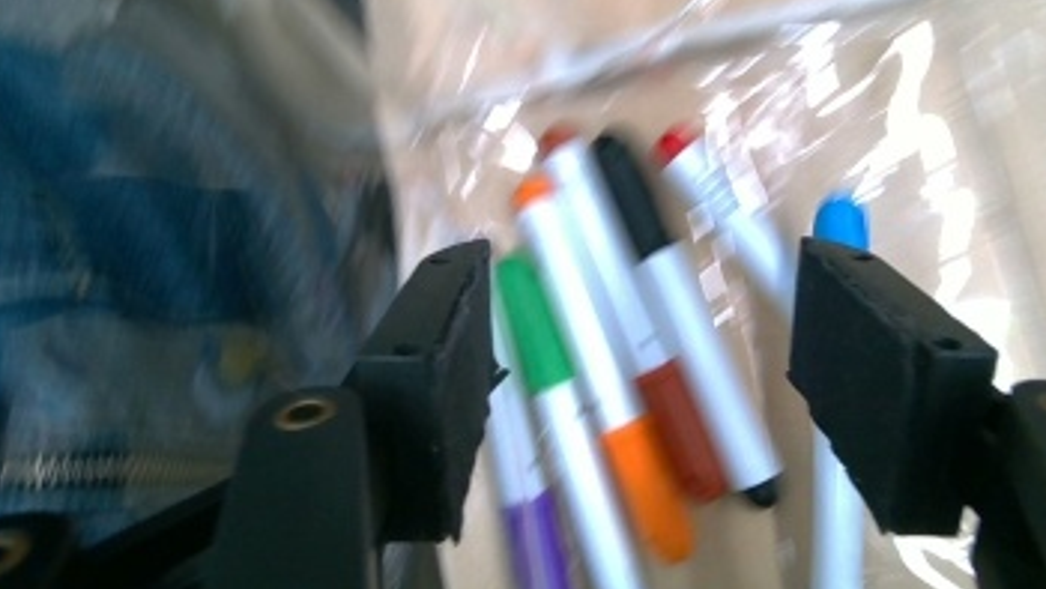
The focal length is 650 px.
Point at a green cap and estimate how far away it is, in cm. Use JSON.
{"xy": [548, 369], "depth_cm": 21.2}
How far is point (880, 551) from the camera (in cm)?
21.2
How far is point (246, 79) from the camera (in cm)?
29.5
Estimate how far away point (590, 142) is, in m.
0.235
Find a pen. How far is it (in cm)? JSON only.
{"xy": [664, 273], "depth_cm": 21.3}
